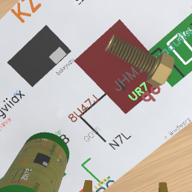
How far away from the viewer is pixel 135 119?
0.369 metres

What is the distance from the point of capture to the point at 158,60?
1.059ft

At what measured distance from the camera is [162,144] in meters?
0.376

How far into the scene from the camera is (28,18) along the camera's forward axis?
1.121 feet

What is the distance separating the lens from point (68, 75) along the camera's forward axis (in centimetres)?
35.9

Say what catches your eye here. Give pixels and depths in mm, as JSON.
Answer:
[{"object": "bolt", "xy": [143, 60], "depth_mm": 321}]

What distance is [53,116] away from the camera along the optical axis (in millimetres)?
377
